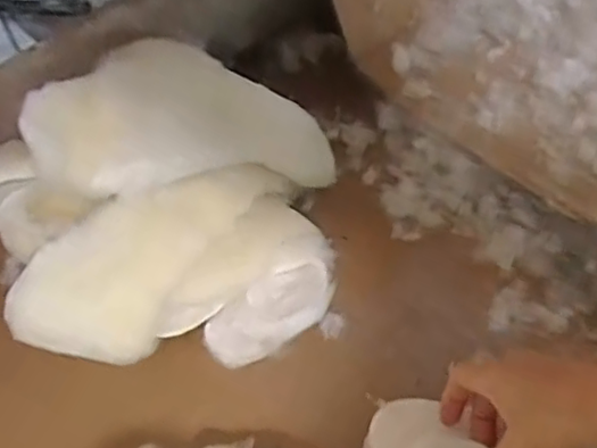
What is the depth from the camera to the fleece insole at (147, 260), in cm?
52.5
